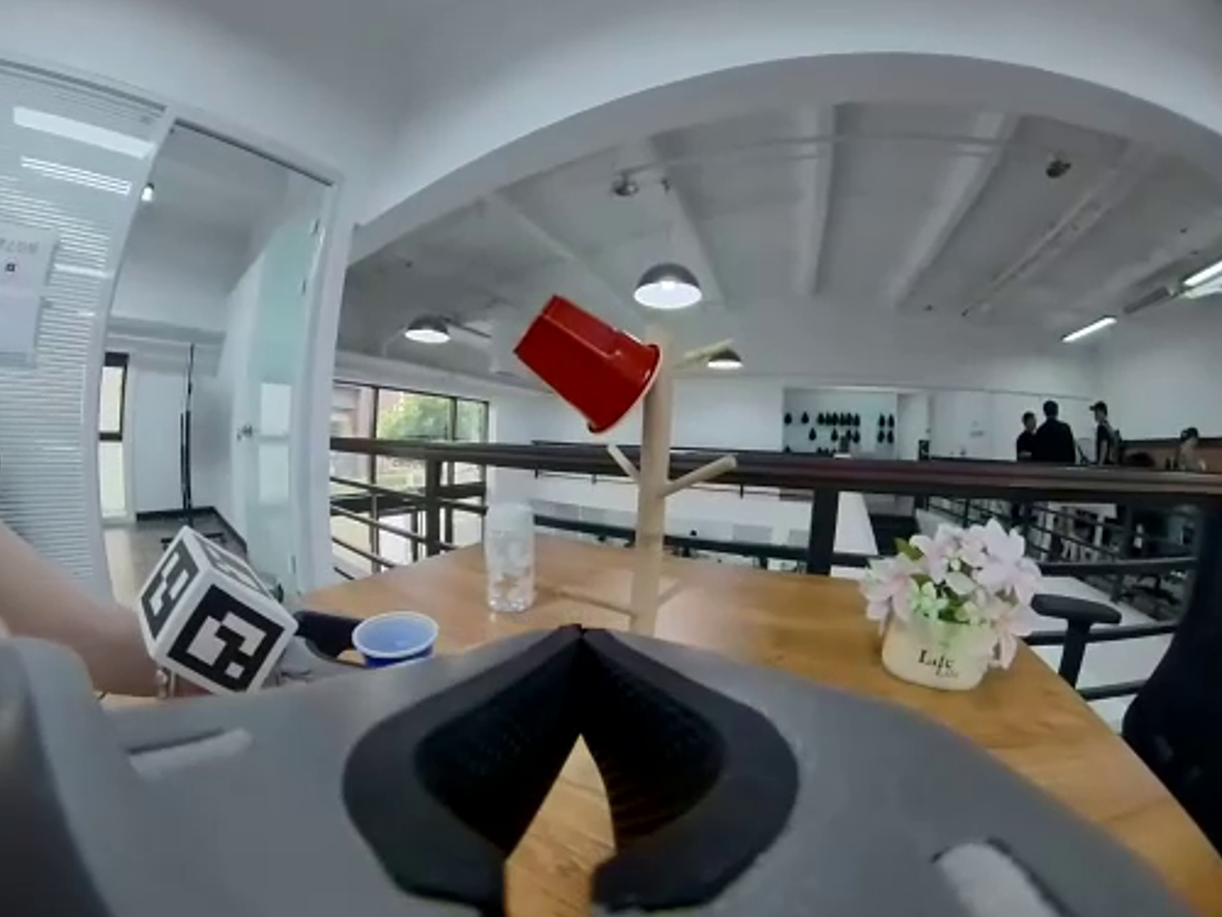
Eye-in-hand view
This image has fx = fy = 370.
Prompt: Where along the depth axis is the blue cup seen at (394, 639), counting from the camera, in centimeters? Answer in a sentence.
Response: In this image, the depth of the blue cup seen at (394, 639) is roughly 29.5 centimeters.

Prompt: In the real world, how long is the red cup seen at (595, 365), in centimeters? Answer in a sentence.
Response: Physically, the red cup seen at (595, 365) is about 7.7 centimeters in length.

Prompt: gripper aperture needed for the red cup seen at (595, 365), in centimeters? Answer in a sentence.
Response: The red cup seen at (595, 365) is approximately 5.1 centimeters in width.

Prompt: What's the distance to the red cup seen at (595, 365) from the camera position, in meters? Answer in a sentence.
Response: The distance between the lens and the red cup seen at (595, 365) is 0.211 meters.

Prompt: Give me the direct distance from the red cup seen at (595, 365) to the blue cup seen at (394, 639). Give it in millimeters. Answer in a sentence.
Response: The distance separating the red cup seen at (595, 365) and the blue cup seen at (394, 639) is roughly 300 millimeters.

